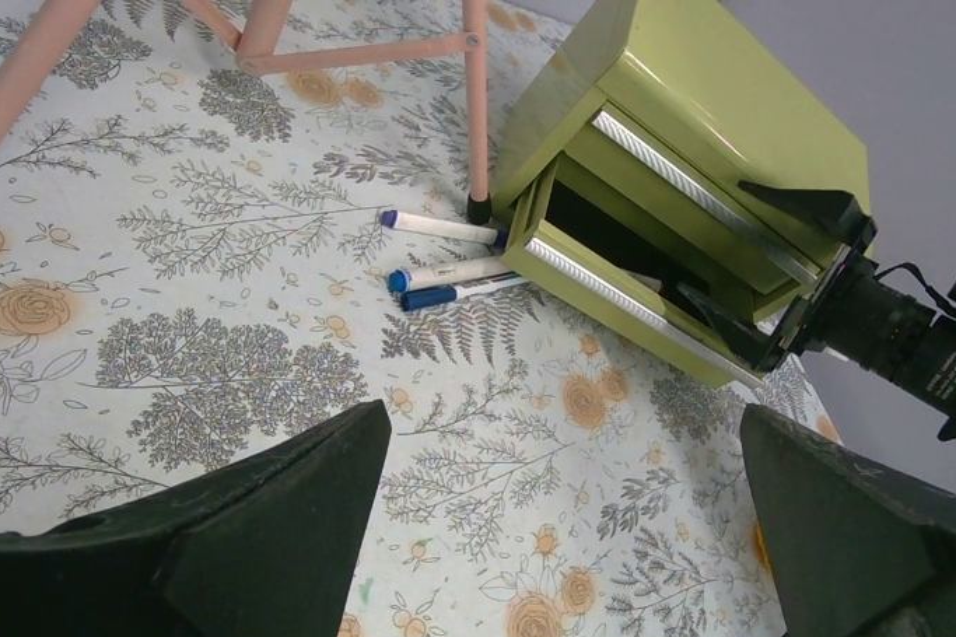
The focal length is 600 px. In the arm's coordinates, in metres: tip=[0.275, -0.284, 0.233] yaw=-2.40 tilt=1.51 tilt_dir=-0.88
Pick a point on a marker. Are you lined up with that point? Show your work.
Marker: pixel (395, 220)
Spot straight below the gripper: (289, 588)
Gap right in the picture ≈ 0.005 m
Gap up in the picture ≈ 0.247 m
Picture right, in the arm's axes = (cos(yaw), sin(yaw)) = (cos(-2.40), sin(-2.40)) = (-0.737, -0.675)
Picture up, in the arm's axes = (-sin(yaw), cos(yaw)) = (0.675, -0.737)
Move = gap right · picture right + gap up · picture up = 0.005 · (-0.737, -0.675) + 0.247 · (0.675, -0.737) = (0.163, -0.185) m
Target = tip + move = (0.275, -0.284) + (0.163, -0.185) = (0.438, -0.469) m
Distance to move = √(0.163² + (-0.185)²) = 0.247 m
Lined up (within 0.02 m)? 0.247 ≥ 0.02, so no
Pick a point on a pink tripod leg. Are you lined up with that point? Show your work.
Pink tripod leg: pixel (4, 108)
Spot straight below the gripper: (289, 588)
Gap right in the picture ≈ -0.177 m
Gap up in the picture ≈ 0.157 m
Picture right, in the arm's axes = (cos(yaw), sin(yaw)) = (cos(-2.40), sin(-2.40)) = (-0.737, -0.675)
Picture up, in the arm's axes = (-sin(yaw), cos(yaw)) = (0.675, -0.737)
Move = gap right · picture right + gap up · picture up = -0.177 · (-0.737, -0.675) + 0.157 · (0.675, -0.737) = (0.236, 0.004) m
Target = tip + move = (0.275, -0.284) + (0.236, 0.004) = (0.511, -0.280) m
Distance to move = √(0.236² + 0.004²) = 0.236 m
Lined up (within 0.02 m)? 0.236 ≥ 0.02, so no
